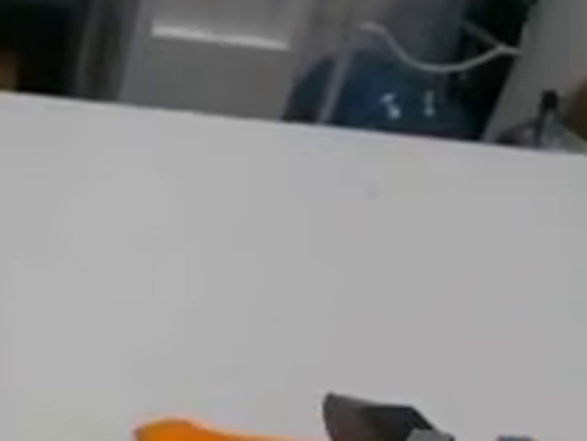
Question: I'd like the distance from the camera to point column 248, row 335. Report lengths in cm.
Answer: 36.2

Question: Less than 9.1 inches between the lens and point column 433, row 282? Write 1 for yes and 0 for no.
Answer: 0

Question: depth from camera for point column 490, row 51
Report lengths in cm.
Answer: 185.6

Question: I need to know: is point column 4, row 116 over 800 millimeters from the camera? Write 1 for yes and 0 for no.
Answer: 0

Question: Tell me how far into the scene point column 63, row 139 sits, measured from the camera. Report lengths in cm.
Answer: 44.6

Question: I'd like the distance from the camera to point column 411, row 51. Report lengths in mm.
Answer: 2080

